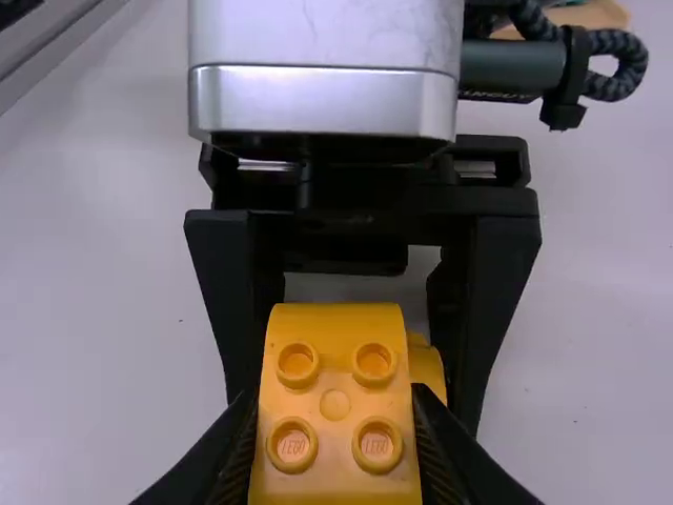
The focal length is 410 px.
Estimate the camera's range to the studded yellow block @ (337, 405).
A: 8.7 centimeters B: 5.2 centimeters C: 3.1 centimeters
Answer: A
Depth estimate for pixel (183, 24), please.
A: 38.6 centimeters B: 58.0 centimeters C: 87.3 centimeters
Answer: A
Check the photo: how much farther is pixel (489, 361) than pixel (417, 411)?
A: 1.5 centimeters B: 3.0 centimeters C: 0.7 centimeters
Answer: B
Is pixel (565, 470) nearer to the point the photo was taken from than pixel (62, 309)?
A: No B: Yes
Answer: B
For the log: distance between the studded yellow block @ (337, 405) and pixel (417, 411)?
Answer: 1.7 centimeters
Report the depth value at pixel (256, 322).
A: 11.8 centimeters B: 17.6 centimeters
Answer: A
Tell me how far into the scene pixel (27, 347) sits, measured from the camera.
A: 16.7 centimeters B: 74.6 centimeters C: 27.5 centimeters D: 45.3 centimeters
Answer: A
